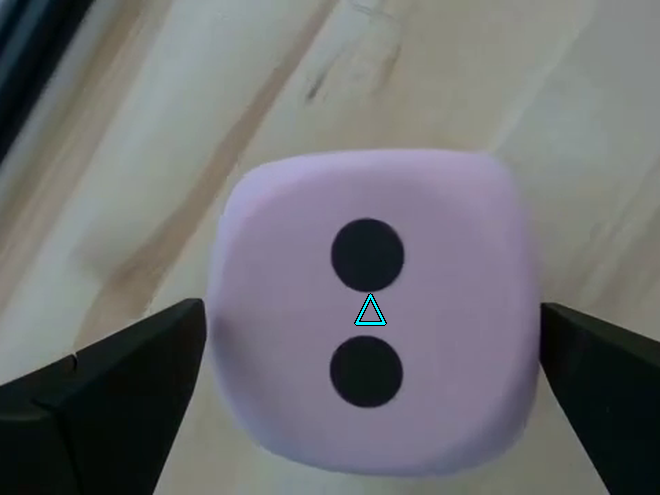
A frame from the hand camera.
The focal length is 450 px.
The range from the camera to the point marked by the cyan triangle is 98mm.
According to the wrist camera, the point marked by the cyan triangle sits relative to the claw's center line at 10mm up.
